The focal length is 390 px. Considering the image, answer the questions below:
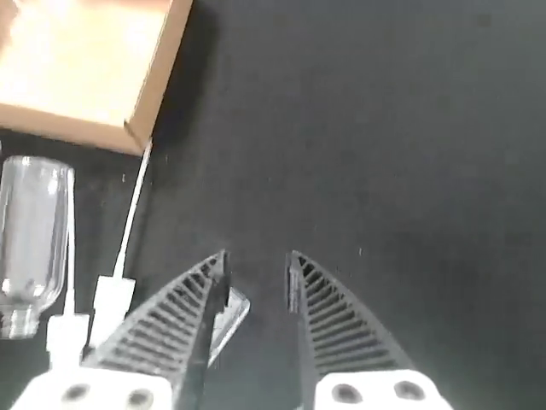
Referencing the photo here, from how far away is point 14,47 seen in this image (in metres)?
0.301

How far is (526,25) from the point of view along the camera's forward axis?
12.47 inches

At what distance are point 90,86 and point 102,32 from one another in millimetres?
48

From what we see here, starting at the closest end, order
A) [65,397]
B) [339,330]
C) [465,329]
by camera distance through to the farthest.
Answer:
1. [65,397]
2. [339,330]
3. [465,329]

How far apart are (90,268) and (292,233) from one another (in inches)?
5.56

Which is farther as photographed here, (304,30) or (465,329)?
(304,30)

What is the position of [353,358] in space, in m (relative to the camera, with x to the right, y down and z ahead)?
(0.019, 0.035, 0.086)

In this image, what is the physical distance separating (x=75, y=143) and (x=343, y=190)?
0.200 meters

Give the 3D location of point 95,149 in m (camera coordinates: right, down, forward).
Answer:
(-0.126, -0.038, 0.285)

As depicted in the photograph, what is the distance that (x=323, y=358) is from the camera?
0.287 feet

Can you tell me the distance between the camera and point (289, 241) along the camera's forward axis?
0.899ft

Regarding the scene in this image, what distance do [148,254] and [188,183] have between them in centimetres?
5.7

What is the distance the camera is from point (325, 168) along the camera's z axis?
28.6 centimetres

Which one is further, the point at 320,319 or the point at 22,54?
the point at 22,54

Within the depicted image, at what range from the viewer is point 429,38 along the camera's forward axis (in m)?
0.311

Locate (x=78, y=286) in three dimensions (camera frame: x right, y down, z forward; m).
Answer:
(-0.129, 0.058, 0.264)

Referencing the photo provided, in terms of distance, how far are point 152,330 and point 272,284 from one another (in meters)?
0.179

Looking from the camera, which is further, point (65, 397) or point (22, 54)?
point (22, 54)

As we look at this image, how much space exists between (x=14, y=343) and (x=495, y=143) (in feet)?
1.204

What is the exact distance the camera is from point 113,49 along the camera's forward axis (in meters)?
0.303

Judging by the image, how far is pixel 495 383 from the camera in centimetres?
25.8

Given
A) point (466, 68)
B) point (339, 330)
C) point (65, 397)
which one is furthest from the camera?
point (466, 68)

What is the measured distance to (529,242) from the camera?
0.278 m
